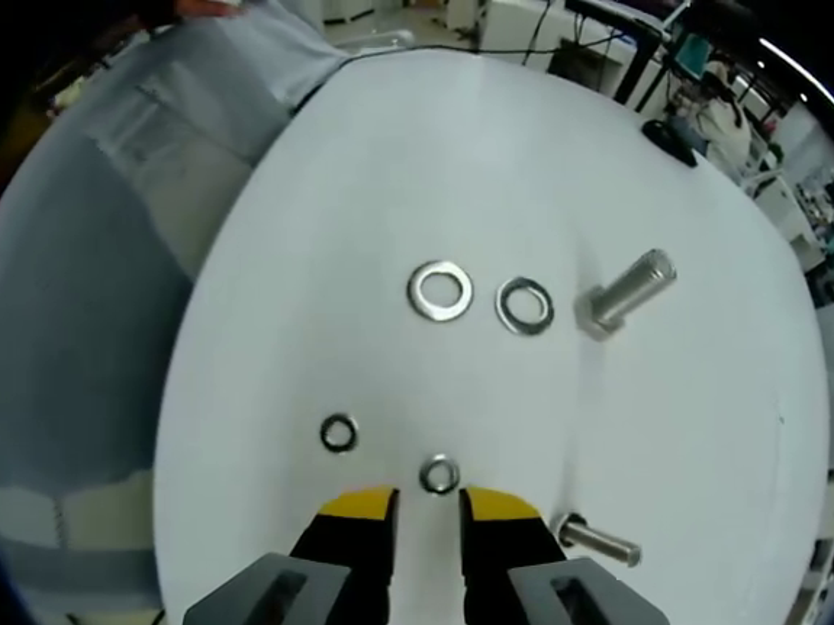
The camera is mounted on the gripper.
Prompt: If a sideways scanning beam hits the small washer at (440, 473) after the small bolt at (596, 541), is it travelling toward the right or left?
Response: left

Prompt: If this image were mirrored top-to-bottom, would the small washer at (440, 473) then be to the right or left of the small bolt at (596, 541)?
Response: left

